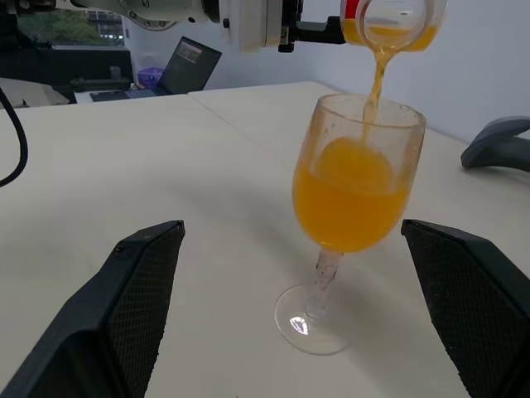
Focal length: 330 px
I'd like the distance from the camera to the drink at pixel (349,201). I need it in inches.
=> Somewhere near 6.8in.
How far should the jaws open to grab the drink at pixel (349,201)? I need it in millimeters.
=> I'd say 62mm.
